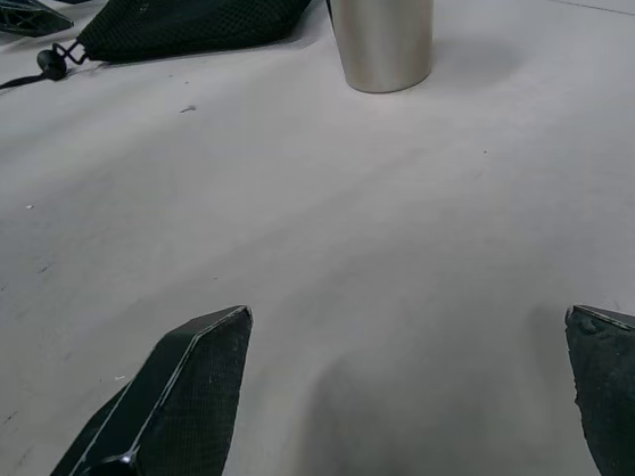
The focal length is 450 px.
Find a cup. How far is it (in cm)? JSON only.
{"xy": [384, 44], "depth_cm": 20.3}
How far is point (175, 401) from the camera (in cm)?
6.5
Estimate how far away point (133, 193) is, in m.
0.196
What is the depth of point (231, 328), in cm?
8.9
